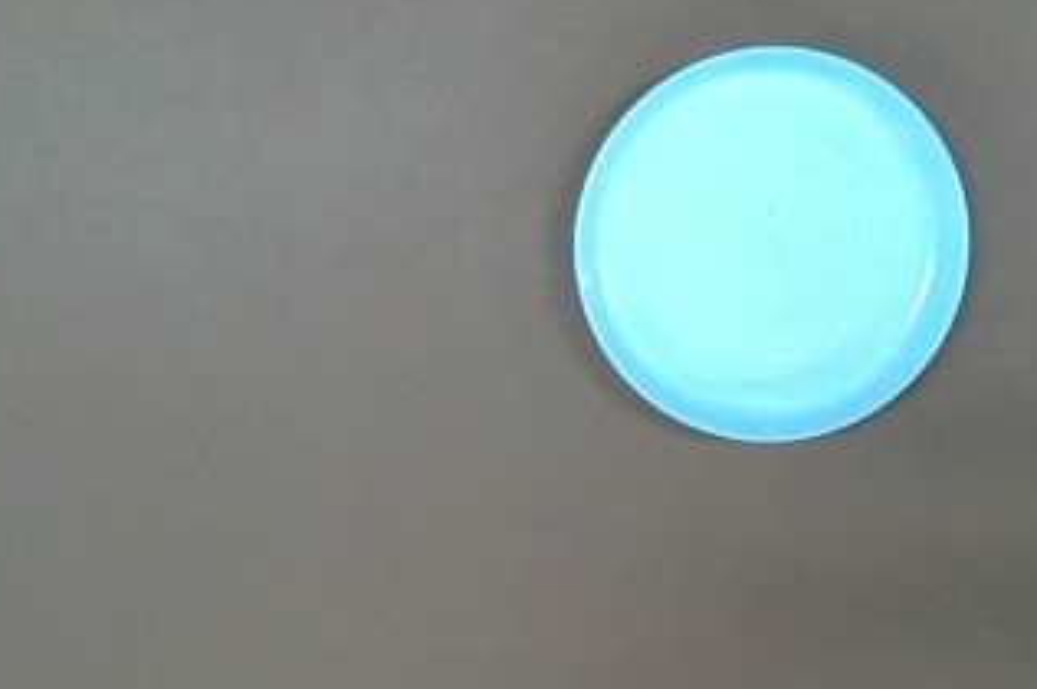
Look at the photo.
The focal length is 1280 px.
check: width of the light blue plate < 8 centimetres?
No
Please report the distance between the lens and the light blue plate. [centimeters] Reply in plain English.
The estimated depth of the light blue plate from the camera is 61.4 centimetres.
